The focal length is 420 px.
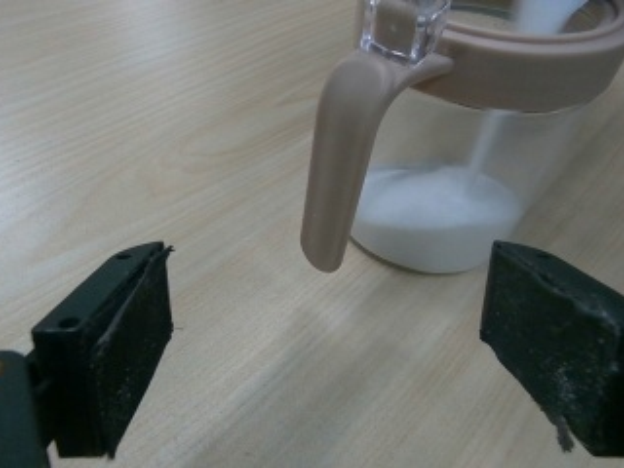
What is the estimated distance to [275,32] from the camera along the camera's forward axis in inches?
12.74

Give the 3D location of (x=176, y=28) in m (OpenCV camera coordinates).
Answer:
(-0.104, -0.159, 0.318)

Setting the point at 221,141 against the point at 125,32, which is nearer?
the point at 221,141

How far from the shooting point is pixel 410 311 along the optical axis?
160 mm

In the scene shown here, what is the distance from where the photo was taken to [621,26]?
11.5 cm

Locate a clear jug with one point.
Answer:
[455,184]

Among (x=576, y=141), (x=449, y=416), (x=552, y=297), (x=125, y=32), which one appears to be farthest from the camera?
(x=125, y=32)

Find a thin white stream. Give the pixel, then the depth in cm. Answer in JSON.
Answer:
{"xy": [492, 125], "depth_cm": 12.5}

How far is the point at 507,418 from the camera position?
0.136 metres

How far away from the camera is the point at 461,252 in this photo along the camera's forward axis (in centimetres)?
16.3

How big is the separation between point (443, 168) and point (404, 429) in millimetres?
83

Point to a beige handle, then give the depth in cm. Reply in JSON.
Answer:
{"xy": [342, 166], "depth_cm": 11.2}

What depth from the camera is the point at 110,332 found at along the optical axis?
0.223ft

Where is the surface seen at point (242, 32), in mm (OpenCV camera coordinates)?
(-53, -155, 320)

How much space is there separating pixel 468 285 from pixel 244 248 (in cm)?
9.1

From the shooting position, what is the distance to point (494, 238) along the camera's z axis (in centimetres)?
16.5

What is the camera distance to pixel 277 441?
0.409 ft

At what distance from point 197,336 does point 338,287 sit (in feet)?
0.182

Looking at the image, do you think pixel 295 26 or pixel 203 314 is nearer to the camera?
pixel 203 314

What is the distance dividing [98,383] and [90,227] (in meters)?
0.128
